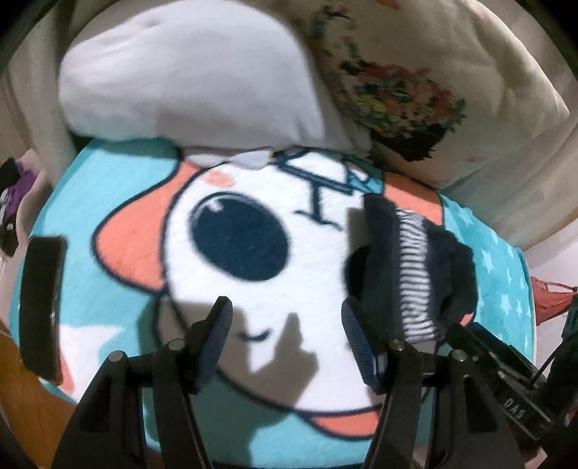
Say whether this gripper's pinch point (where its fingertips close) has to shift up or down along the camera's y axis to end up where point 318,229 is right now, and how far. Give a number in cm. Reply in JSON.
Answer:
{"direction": "up", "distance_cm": 4.8}

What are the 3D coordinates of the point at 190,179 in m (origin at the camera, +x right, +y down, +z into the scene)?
(-0.108, -0.069, 0.224)

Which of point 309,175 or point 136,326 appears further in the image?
point 309,175

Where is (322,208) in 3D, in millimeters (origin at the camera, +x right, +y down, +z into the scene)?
(40, -38, 249)

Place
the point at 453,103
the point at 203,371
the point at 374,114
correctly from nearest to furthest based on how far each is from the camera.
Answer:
the point at 203,371 → the point at 453,103 → the point at 374,114

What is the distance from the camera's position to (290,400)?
154mm

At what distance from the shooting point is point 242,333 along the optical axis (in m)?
0.170

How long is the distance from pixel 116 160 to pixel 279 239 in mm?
232

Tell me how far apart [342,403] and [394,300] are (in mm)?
108

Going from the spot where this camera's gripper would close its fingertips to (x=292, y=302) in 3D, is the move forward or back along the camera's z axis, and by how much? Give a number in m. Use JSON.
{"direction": "forward", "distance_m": 0.063}

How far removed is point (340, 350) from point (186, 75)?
0.287 m

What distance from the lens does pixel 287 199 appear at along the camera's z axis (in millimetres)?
243

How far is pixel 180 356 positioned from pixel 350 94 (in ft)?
0.891

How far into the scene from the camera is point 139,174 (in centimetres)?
20.8

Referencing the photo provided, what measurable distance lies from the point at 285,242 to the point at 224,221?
64 millimetres

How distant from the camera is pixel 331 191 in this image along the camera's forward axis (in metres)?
0.262

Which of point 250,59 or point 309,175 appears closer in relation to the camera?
point 250,59

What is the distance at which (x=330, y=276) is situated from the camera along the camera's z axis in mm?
215

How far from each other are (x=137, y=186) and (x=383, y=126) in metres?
0.295

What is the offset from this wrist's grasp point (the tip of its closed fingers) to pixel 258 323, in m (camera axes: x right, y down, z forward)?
(-0.025, 0.035, 0.047)

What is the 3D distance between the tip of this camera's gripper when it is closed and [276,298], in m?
0.064

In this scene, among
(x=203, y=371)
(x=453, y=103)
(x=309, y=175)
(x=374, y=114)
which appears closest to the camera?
(x=203, y=371)

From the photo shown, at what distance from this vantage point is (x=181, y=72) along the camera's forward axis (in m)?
0.137

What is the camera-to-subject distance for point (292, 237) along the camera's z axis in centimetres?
22.4

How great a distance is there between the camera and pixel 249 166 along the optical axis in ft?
0.808

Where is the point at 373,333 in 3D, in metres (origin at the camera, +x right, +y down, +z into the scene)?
(0.036, 0.039, 0.082)

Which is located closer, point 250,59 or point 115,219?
point 250,59
